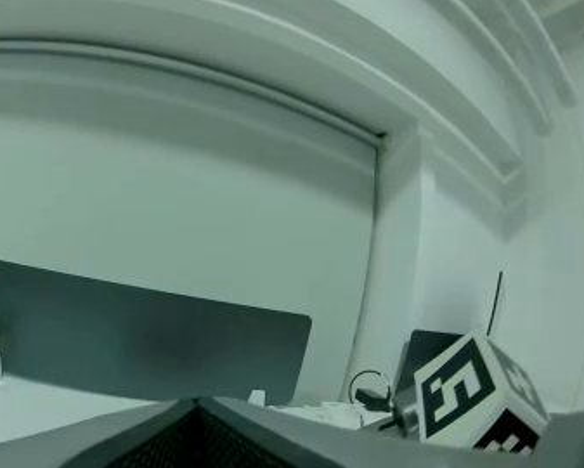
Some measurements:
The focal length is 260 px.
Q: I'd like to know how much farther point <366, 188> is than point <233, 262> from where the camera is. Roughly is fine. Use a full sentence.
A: The extra depth of point <366, 188> over point <233, 262> is 34cm.
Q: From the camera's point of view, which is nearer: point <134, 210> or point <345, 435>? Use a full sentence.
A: Measured from the camera, the closer of point <134, 210> and point <345, 435> is point <345, 435>.
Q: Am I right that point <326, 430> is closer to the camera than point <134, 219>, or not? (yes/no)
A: yes
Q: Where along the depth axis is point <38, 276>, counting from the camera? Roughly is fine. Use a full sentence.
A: In camera coordinates, point <38, 276> has a depth of 34cm.
